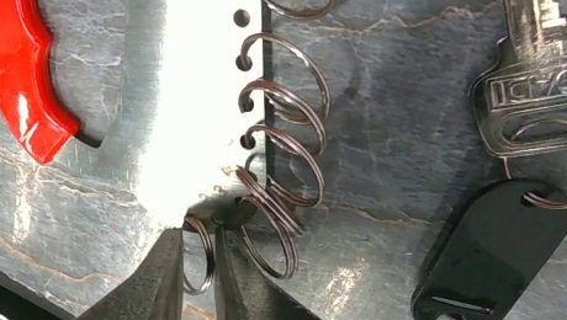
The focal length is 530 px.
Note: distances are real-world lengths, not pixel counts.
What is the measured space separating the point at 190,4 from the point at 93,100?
4.3cm

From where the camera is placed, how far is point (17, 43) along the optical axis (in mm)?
134

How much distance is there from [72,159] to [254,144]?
6.1 centimetres

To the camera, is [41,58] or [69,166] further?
[69,166]

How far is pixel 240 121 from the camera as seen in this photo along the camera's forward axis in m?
0.131

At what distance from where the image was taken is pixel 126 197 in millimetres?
156

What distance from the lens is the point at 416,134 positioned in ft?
0.401

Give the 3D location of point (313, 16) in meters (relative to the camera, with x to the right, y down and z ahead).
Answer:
(0.006, -0.029, 0.112)

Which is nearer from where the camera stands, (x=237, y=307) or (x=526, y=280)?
(x=237, y=307)

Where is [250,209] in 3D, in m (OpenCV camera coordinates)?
(-0.009, 0.013, 0.143)

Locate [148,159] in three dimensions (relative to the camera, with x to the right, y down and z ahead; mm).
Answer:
(-38, 0, 146)

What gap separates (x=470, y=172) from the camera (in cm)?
12.3

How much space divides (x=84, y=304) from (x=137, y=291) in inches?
4.27

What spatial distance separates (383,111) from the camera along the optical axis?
0.121m

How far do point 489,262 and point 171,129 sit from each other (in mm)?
83

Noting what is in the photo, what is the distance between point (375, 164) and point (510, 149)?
0.091 feet

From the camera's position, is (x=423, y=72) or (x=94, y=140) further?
(x=94, y=140)

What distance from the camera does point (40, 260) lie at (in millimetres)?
184

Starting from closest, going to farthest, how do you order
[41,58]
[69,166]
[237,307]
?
[237,307] < [41,58] < [69,166]

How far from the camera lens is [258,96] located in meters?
0.126

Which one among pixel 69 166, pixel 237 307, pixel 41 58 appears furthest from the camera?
pixel 69 166

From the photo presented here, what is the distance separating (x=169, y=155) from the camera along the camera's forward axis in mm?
144
